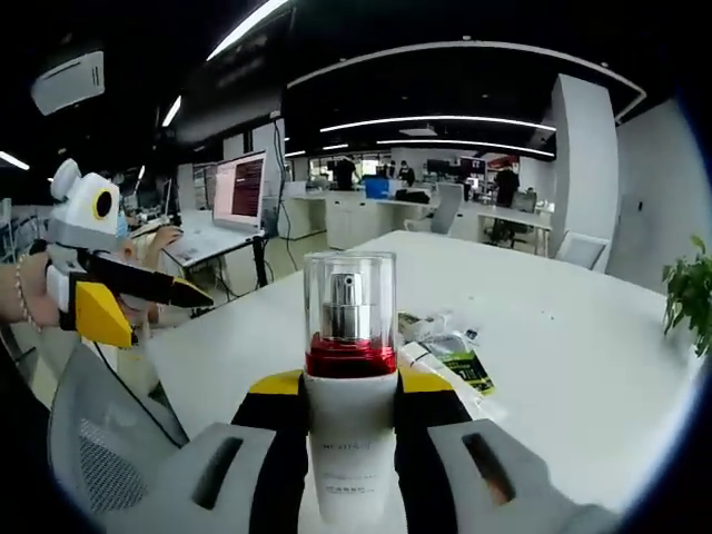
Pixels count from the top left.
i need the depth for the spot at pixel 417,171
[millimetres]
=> 4863 millimetres
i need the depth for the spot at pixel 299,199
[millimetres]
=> 3720 millimetres
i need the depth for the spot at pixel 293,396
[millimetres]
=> 80 millimetres
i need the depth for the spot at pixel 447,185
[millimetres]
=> 3162 millimetres
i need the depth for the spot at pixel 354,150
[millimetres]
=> 4984 millimetres
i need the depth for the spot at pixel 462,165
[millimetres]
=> 4487 millimetres
